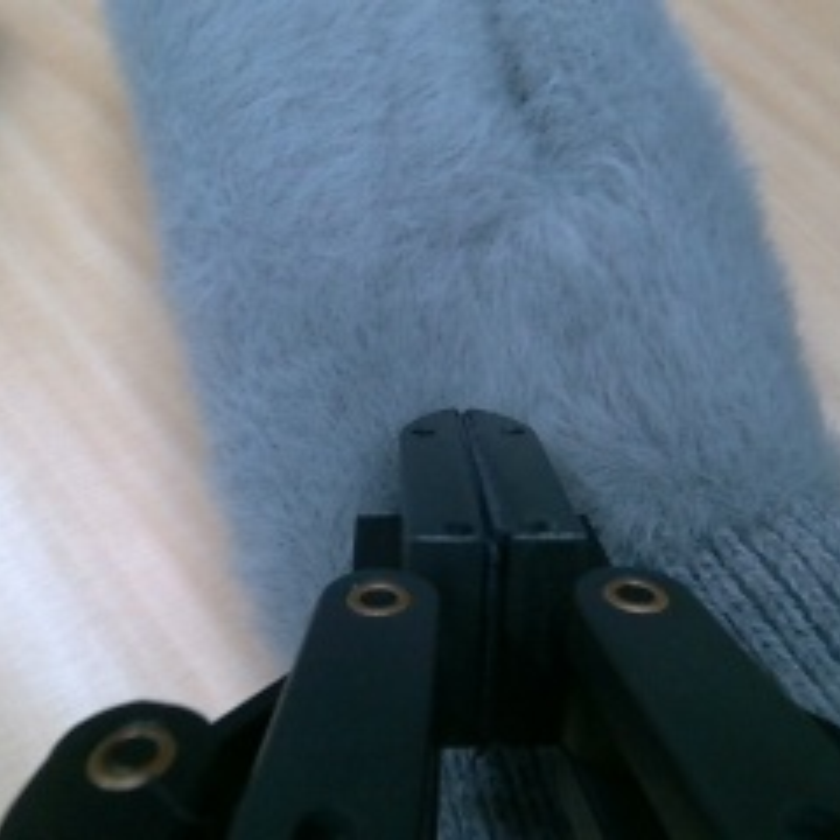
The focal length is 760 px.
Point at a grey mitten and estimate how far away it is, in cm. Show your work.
Pixel: (456, 215)
Endpoints: (210, 439), (780, 294)
Apparent size = √((780 − 210)² + (439 − 294)²) = 588 px
Actual size ≈ 9.9 cm
Depth = focal length × actual size ÷ apparent size = 760 × 9.9 ÷ 588 = 12.8 cm
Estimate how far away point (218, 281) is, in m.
0.137
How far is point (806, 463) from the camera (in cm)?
11.0
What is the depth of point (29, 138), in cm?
16.2
